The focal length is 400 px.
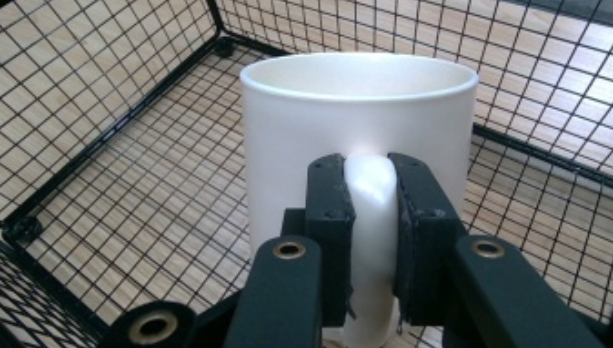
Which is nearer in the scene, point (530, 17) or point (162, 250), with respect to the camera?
point (162, 250)

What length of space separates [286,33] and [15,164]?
20.6 cm

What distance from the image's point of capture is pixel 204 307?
0.201 metres

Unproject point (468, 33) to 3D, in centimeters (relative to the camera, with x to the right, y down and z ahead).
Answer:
(12.0, -10.4, 28.3)

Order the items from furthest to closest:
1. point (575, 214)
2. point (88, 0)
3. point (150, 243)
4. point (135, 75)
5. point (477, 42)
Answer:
point (88, 0) → point (135, 75) → point (477, 42) → point (150, 243) → point (575, 214)

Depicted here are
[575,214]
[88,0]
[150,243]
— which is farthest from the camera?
[88,0]

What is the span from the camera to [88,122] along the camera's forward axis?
0.289 meters

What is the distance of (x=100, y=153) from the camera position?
0.883 feet

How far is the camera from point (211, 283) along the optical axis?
208 mm

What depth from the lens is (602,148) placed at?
0.702ft

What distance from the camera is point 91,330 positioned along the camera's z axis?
20.0cm

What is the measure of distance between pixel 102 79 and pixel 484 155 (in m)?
0.284

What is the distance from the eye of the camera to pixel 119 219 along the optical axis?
0.783ft

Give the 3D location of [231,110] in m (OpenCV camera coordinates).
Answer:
(-0.051, -0.044, 0.277)

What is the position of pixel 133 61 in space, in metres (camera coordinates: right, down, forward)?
(-0.137, -0.090, 0.322)

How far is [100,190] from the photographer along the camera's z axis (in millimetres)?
253

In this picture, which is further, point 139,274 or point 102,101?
point 102,101

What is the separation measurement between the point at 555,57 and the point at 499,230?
0.471ft

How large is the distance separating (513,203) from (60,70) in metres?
0.347

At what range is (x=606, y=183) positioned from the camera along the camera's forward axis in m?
0.198

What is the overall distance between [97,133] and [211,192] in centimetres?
10.5

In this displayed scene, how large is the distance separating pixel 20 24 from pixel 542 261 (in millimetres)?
469

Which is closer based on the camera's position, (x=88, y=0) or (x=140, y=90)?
(x=140, y=90)
